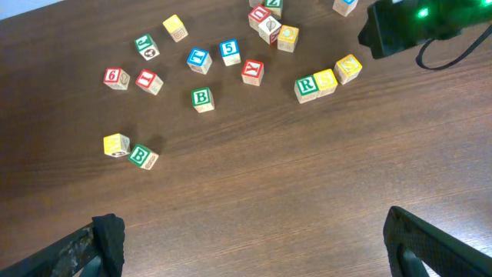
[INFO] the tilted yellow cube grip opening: 3.7 centimetres.
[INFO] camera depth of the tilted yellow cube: 39.4 centimetres.
